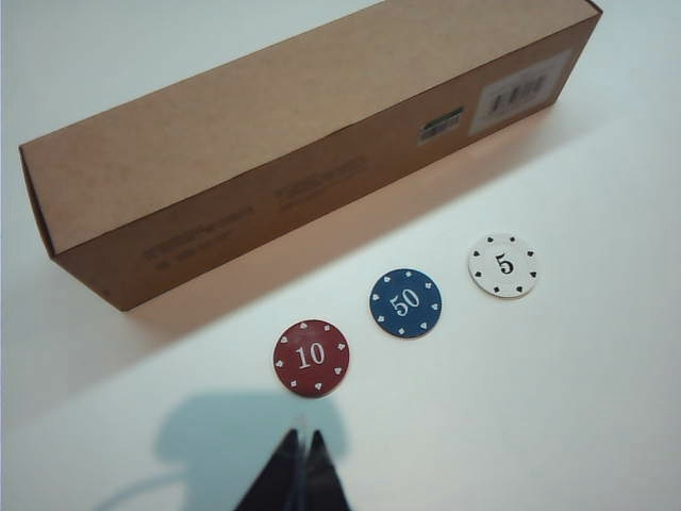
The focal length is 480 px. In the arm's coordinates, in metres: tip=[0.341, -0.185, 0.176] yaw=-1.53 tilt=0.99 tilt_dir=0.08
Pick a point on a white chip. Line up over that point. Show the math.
White chip: pixel (502, 261)
Spot straight below the gripper: (342, 486)
Offset right in the image ~ 0.087 m
Offset up in the image ~ 0.115 m
Image right, in the arm's axes = (cos(yaw), sin(yaw)) = (cos(-1.53), sin(-1.53)) = (0.041, -0.999)
Image up, in the arm's axes = (-sin(yaw), cos(yaw)) = (0.999, 0.041)
Move = offset right * image right + offset up * image up = 0.087 * (0.041, -0.999) + 0.115 * (0.999, 0.041) = (0.118, -0.082) m
Target = tip + move = (0.341, -0.185) + (0.118, -0.082) = (0.459, -0.267) m
Length of the move = sqrt(0.118**2 + (-0.082)**2) = 0.144 m
Lined up before the move (within 0.02 m)? 0.144 >= 0.02, so no
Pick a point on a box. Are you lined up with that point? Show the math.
Box: pixel (154, 191)
Spot straight below the gripper: (342, 486)
Offset right in the image ~ -0.081 m
Offset up in the image ~ 0.111 m
Image right, in the arm's axes = (cos(yaw), sin(yaw)) = (cos(-1.53), sin(-1.53)) = (0.041, -0.999)
Image up, in the arm's axes = (-sin(yaw), cos(yaw)) = (0.999, 0.041)
Move = offset right * image right + offset up * image up = -0.081 * (0.041, -0.999) + 0.111 * (0.999, 0.041) = (0.108, 0.085) m
Target = tip + move = (0.341, -0.185) + (0.108, 0.085) = (0.449, -0.100) m
Length of the move = sqrt(0.108**2 + 0.085**2) = 0.137 m
Lined up (within 0.02 m)? 0.137 >= 0.02, so no
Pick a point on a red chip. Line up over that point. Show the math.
Red chip: pixel (311, 351)
Spot straight below the gripper: (342, 486)
Offset right in the image ~ -0.018 m
Offset up in the image ~ 0.062 m
Image right, in the arm's axes = (cos(yaw), sin(yaw)) = (cos(-1.53), sin(-1.53)) = (0.041, -0.999)
Image up, in the arm's axes = (-sin(yaw), cos(yaw)) = (0.999, 0.041)
Move = offset right * image right + offset up * image up = -0.018 * (0.041, -0.999) + 0.062 * (0.999, 0.041) = (0.061, 0.021) m
Target = tip + move = (0.341, -0.185) + (0.061, 0.021) = (0.402, -0.164) m
Length of the move = sqrt(0.061**2 + 0.021**2) = 0.065 m
Lined up before the move (within 0.02 m)? 0.065 >= 0.02, so no
